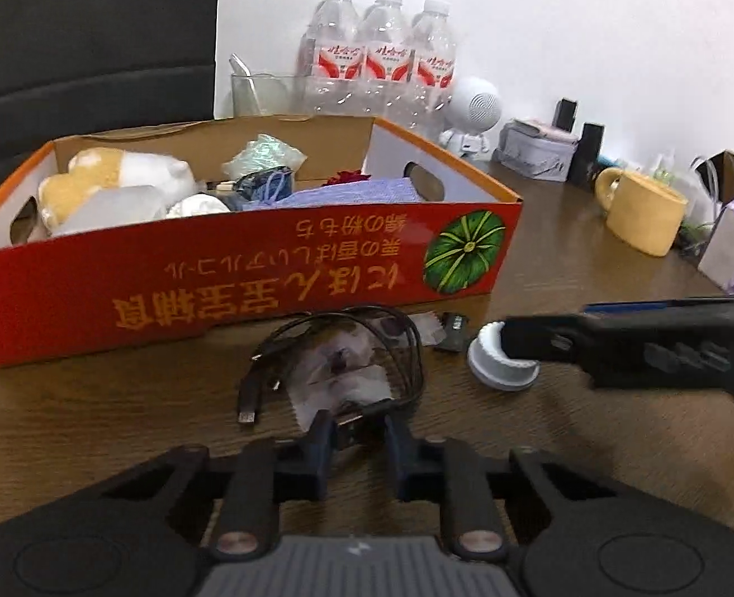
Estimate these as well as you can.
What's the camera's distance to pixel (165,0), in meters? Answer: Maybe 0.267 meters.
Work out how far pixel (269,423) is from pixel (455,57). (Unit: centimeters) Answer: ~55.2 centimeters
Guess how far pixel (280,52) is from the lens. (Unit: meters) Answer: It's about 0.437 meters away.
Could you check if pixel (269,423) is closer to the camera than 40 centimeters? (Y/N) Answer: Y
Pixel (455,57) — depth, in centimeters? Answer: Maybe 51.5 centimeters.
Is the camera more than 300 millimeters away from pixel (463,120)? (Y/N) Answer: Y
